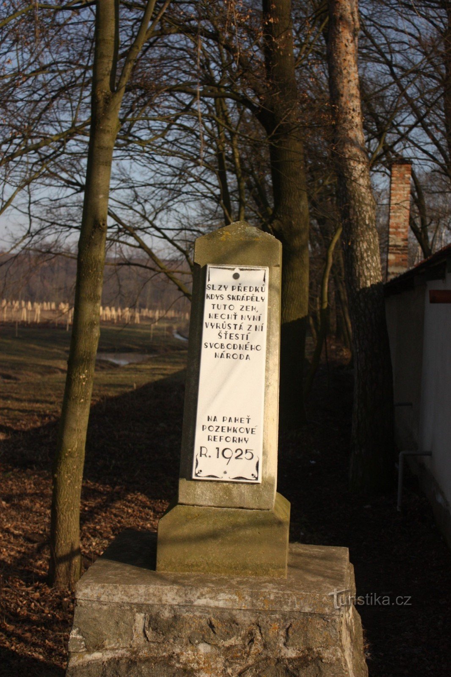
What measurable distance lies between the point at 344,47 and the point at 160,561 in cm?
775

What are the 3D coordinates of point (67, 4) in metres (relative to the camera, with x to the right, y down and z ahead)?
(-1.68, -3.56, 6.75)

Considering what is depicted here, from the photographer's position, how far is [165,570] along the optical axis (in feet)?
11.2

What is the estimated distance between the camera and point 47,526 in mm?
6836

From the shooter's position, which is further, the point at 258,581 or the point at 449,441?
the point at 449,441

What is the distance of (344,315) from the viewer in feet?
76.2

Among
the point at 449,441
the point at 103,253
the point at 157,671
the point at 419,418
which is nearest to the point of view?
the point at 157,671

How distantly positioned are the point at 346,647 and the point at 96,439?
26.2 feet

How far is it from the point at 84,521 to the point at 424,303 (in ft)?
17.5

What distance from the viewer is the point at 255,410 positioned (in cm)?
344

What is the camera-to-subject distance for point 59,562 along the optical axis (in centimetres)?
532

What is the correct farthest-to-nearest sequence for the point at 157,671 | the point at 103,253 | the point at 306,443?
the point at 306,443 > the point at 103,253 > the point at 157,671

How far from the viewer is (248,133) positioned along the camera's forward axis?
11.8 m

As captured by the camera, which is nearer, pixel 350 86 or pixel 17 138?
pixel 17 138

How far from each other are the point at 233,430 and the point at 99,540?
3.66 m

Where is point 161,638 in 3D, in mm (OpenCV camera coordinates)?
(-322, 1508, 3180)

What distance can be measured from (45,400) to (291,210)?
7.91m

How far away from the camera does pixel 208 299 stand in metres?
3.54

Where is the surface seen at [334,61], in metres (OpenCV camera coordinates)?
(1.51, -3.84, 8.76)

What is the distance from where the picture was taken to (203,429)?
3.45 metres

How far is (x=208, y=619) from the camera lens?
10.4 ft

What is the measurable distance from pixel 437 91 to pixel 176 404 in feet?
27.6

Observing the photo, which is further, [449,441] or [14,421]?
[14,421]
